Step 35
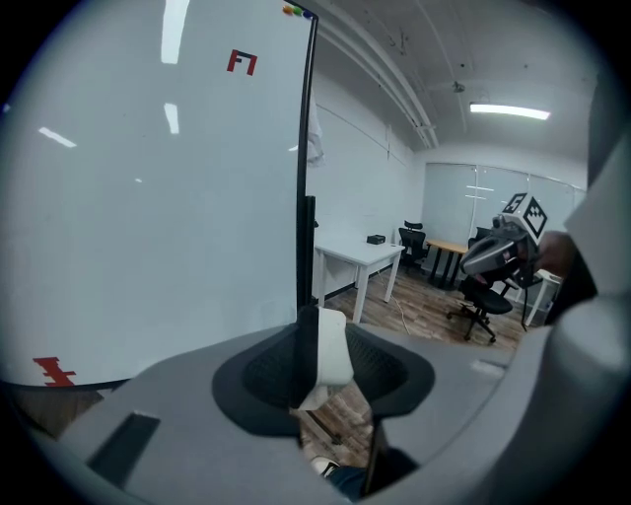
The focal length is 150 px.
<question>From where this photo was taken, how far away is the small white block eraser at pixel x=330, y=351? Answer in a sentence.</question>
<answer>The small white block eraser at pixel x=330, y=351 sits about 0.3 ft away.</answer>
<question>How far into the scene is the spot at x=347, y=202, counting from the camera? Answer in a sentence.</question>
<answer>The spot at x=347, y=202 sits about 5.6 ft away.</answer>
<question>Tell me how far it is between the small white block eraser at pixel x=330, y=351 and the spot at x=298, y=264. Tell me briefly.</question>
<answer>Straight line: 0.8 ft.</answer>
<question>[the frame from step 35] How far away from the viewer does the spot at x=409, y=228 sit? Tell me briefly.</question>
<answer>About 8.7 ft from the camera.</answer>
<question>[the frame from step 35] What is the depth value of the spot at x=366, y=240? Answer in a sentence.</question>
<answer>Its depth is about 6.3 ft.</answer>
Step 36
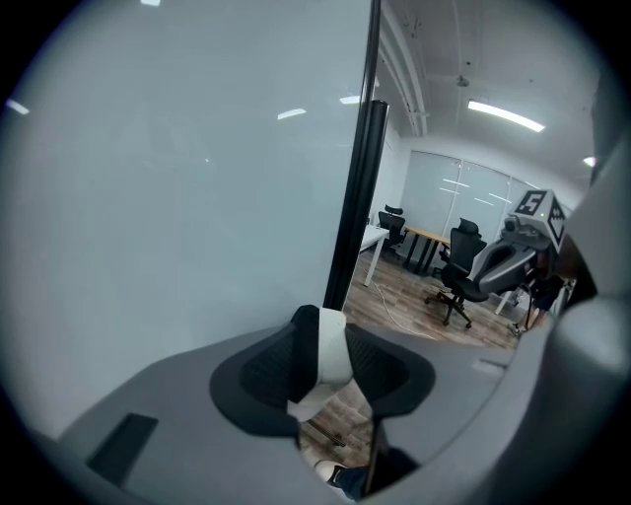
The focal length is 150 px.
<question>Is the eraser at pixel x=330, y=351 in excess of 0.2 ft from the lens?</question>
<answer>Yes</answer>
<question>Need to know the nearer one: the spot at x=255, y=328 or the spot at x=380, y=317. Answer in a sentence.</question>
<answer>I'd say the spot at x=255, y=328.</answer>
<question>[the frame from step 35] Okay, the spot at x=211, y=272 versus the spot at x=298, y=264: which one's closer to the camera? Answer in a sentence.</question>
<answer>The spot at x=211, y=272 is closer.</answer>
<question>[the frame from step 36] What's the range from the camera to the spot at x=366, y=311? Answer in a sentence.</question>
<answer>The camera is 4.8 ft from the spot at x=366, y=311.</answer>
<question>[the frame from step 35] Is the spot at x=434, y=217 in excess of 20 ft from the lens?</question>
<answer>No</answer>
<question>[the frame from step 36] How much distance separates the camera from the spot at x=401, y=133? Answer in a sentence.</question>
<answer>The camera is 8.7 ft from the spot at x=401, y=133.</answer>
